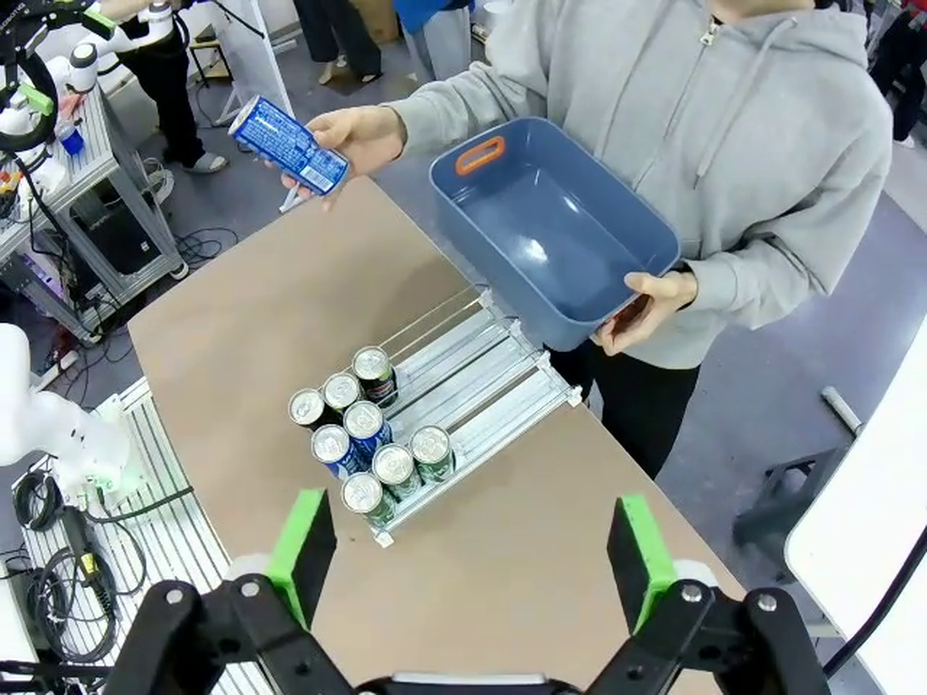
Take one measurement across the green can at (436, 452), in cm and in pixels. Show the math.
True span ~ 5.1 cm
Opposite edges: (414, 460), (453, 447)
Apparent span = sqrt((453 - 414)**2 + (460 - 447)**2) = 41 px
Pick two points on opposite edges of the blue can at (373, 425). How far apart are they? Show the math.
True span ~ 5.1 cm
Opposite edges: (352, 439), (385, 418)
Apparent span = sqrt((385 - 352)**2 + (439 - 418)**2) = 39 px
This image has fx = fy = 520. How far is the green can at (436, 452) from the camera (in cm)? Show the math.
Distance = focal length * true span / apparent span = 520 * 5.1 / 41 = 64.7 cm
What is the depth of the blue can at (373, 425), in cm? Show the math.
Distance = focal length * true span / apparent span = 520 * 5.1 / 39 = 68.0 cm
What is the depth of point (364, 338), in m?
0.875
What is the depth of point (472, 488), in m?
0.758
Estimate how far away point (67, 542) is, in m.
0.834
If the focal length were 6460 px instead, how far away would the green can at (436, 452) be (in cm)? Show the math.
Distance = focal length * true span / apparent span = 6460 * 5.1 / 41 = 803.6 cm
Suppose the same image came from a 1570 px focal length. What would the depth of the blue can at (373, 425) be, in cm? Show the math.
Distance = focal length * true span / apparent span = 1570 * 5.1 / 39 = 205.3 cm
